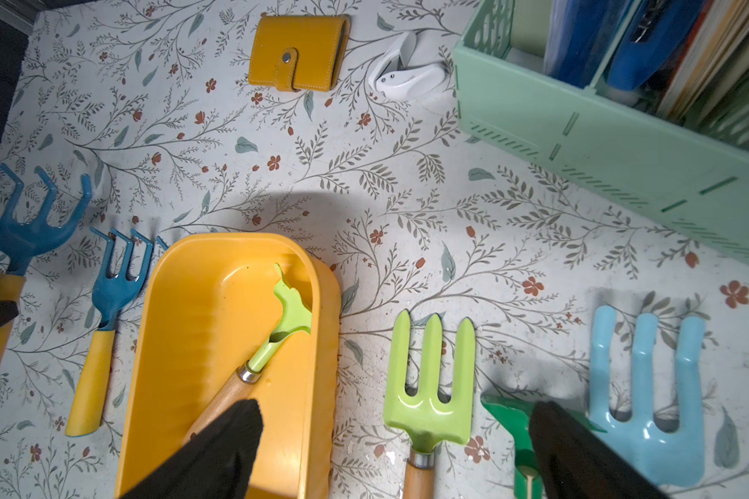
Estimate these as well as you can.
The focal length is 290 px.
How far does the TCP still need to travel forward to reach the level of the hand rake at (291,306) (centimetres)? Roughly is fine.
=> Around 16 centimetres
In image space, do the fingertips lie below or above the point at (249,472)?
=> Above
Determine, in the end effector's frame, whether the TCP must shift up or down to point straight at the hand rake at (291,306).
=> Down
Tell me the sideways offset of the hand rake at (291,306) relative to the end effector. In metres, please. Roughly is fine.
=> 0.11 metres left
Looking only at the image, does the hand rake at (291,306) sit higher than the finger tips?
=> Yes
